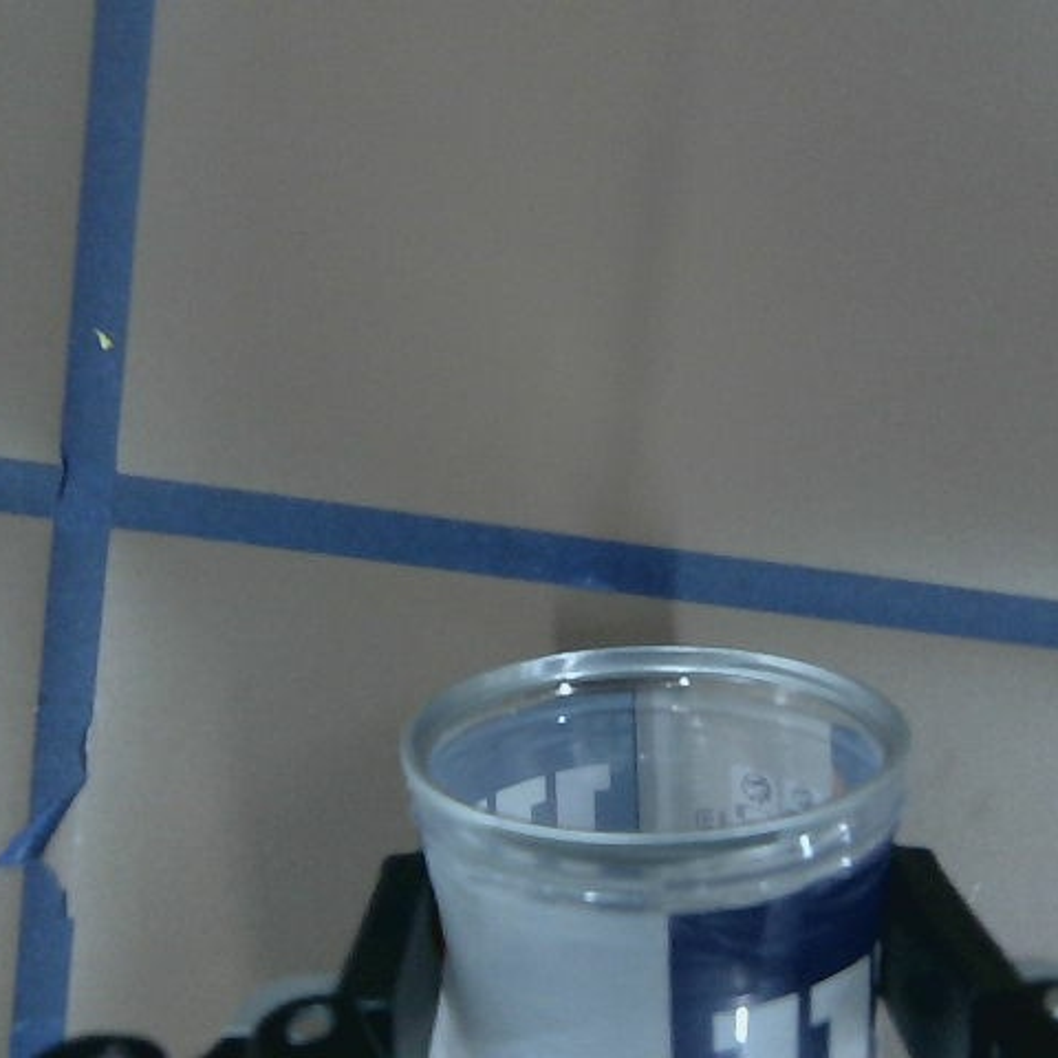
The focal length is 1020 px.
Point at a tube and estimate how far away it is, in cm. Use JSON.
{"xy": [657, 763], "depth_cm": 18.1}
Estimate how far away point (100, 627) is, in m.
0.187
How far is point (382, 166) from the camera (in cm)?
18.5
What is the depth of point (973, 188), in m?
0.196
